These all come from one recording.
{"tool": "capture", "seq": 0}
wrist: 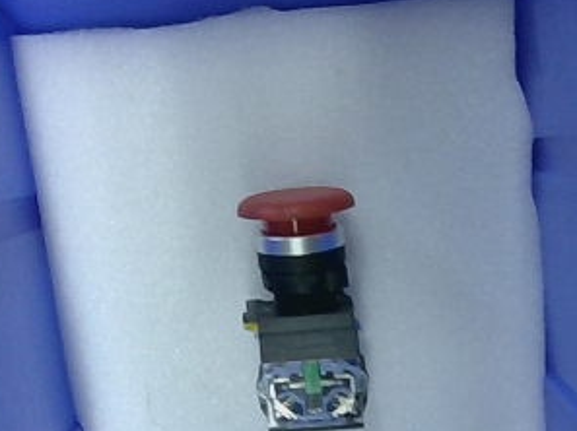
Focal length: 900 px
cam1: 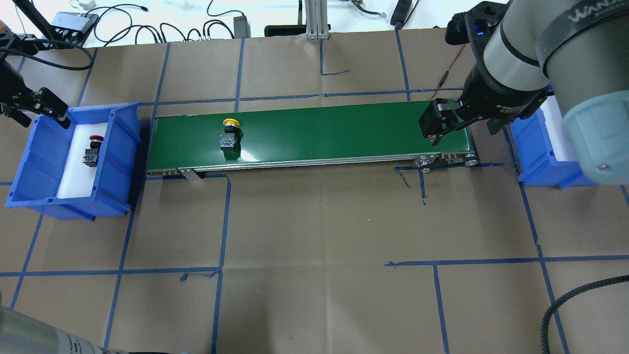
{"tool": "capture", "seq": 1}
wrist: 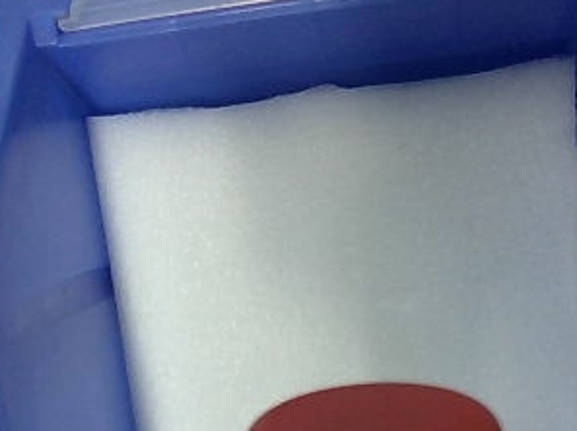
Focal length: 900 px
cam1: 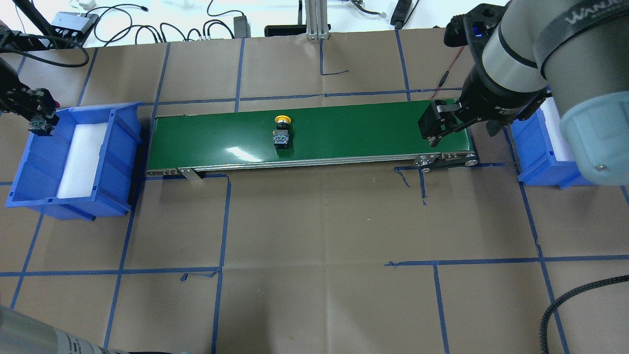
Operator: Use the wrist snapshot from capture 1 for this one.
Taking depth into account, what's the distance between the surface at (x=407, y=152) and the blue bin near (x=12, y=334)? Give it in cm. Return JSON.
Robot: {"answer_cm": 14.8}
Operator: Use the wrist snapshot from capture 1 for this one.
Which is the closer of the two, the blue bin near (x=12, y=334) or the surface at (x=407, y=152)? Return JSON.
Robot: {"answer": "blue bin near (x=12, y=334)"}
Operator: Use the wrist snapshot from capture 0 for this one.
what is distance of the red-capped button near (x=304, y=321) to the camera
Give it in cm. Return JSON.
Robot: {"answer_cm": 28.8}
